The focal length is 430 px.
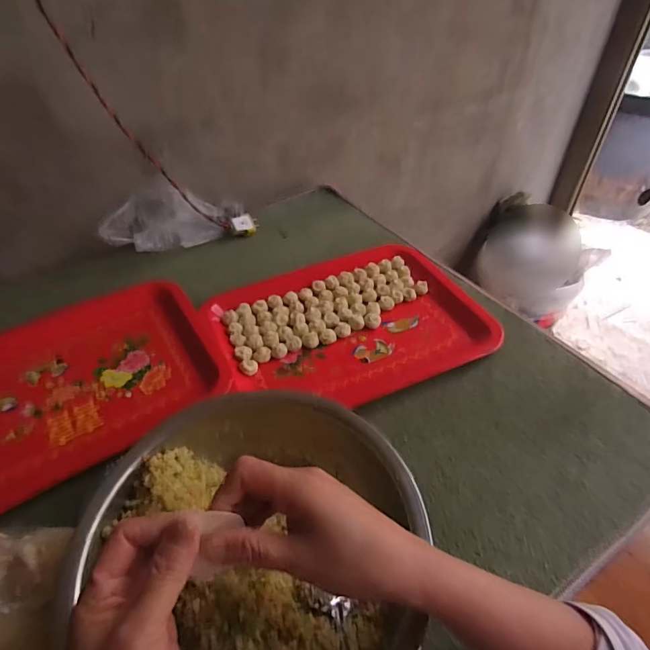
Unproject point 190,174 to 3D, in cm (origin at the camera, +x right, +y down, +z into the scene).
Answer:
(-24.0, -26.8, 75.8)

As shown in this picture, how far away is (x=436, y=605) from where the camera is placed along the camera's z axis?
25.0 cm

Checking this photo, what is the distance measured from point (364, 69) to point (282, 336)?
604 millimetres

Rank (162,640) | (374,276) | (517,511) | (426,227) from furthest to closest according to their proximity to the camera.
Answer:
1. (426,227)
2. (374,276)
3. (517,511)
4. (162,640)

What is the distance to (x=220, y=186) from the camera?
798 millimetres

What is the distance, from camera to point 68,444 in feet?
1.589

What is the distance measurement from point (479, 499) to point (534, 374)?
19.2cm

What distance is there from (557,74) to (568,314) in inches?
32.49

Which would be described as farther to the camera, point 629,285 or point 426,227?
point 629,285

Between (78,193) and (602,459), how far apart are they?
80.0 centimetres

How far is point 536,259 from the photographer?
120.5 centimetres

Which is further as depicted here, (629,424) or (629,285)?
(629,285)

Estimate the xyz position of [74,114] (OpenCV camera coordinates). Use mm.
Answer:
(-360, -303, 612)

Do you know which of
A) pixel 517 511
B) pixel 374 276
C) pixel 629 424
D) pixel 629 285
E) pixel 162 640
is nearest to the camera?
pixel 162 640

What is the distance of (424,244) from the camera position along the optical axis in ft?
4.134

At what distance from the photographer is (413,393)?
0.526 metres

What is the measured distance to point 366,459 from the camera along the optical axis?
40.6 centimetres

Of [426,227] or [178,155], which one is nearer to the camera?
[178,155]

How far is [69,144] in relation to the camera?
63.0cm

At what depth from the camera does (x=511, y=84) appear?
108.2 centimetres

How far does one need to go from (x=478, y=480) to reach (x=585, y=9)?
4.226 feet

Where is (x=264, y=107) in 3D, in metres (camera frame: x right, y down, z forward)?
(-0.111, -0.397, 0.776)

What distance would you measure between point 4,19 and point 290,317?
0.510 meters
